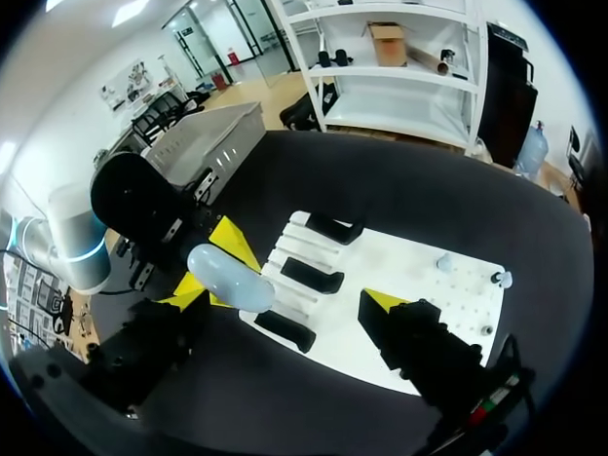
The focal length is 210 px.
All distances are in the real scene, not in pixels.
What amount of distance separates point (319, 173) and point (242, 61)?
4.454 m

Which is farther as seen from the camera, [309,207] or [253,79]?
[253,79]

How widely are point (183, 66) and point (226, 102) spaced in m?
1.574

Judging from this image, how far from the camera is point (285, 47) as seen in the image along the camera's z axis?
238.3 centimetres

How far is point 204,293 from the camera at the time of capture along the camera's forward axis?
0.317 feet

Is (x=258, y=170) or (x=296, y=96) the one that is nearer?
(x=258, y=170)

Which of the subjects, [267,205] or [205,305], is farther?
[267,205]

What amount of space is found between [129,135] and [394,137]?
399.8 cm

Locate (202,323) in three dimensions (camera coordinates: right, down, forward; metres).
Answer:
(-0.050, 0.049, 0.087)

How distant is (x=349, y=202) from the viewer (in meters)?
0.268

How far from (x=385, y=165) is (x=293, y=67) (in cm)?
358.8

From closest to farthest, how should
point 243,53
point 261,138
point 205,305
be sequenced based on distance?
point 205,305
point 261,138
point 243,53

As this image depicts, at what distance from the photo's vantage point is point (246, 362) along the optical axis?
19.4 cm

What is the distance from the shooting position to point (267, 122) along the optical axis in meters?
1.911

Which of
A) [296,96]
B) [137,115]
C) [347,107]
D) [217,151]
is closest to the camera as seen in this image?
[217,151]

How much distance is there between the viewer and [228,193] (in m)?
0.347

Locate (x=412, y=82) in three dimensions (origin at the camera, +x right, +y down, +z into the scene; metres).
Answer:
(0.911, -1.164, 1.188)

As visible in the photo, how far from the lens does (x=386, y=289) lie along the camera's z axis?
196 mm

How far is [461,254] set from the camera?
0.189 metres

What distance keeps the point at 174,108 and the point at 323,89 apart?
215.1 cm

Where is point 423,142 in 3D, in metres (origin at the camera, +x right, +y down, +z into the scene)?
(0.871, -0.600, 1.213)

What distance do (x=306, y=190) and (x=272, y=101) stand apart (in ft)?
7.905

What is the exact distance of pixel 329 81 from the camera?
5.246ft
